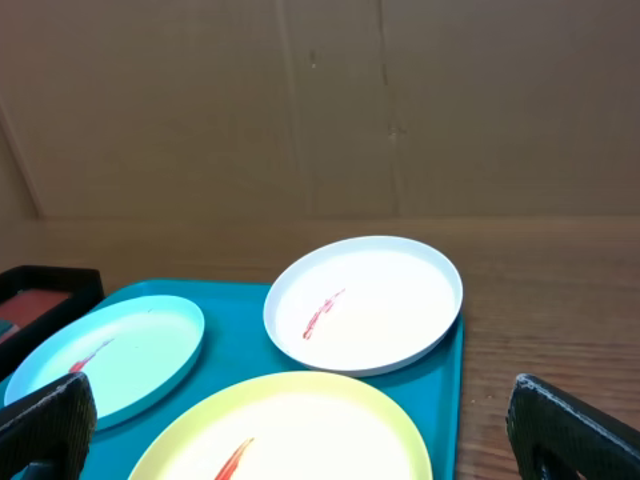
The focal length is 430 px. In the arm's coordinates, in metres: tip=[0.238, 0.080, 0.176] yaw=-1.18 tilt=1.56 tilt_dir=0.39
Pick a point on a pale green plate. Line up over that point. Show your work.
Pale green plate: at (291, 434)
Where the gripper would land: below the image
Gap right in the image: about -0.038 m
Gap up in the image: about 0.147 m
Image right, in the arm's axes = (cos(yaw), sin(yaw)) = (cos(-1.18), sin(-1.18)) = (0.381, -0.925)
Image up, in the arm's axes = (-sin(yaw), cos(yaw)) = (0.925, 0.381)
Move = gap right * image right + gap up * image up = -0.038 * (0.381, -0.925) + 0.147 * (0.925, 0.381) = (0.121, 0.091) m
Goal = tip + move = (0.238, 0.080) + (0.121, 0.091) = (0.359, 0.171) m
Length of the move = sqrt(0.121^2 + 0.091^2) = 0.151 m
Lined up before moving (within 0.02 m)? 0.151 >= 0.02, so no
